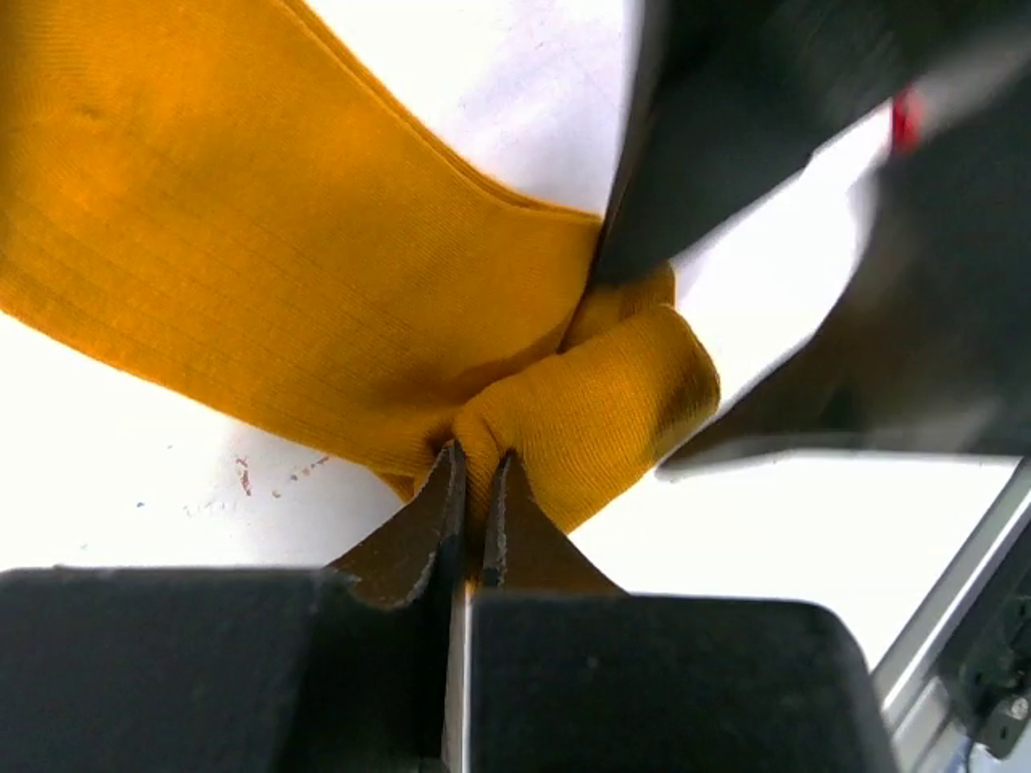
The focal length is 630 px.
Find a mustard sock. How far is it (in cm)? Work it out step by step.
Location: (244, 240)
Opposite edges: (255, 425), (402, 106)
Apparent size = sqrt((402 - 255)^2 + (425 - 106)^2) = 351 px
True size: about 8.2 cm
Distance = focal length * true size / apparent size = 630 * 8.2 / 351 = 14.7 cm
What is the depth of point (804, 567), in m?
0.23
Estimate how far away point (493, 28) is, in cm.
16.1
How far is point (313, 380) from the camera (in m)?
0.15
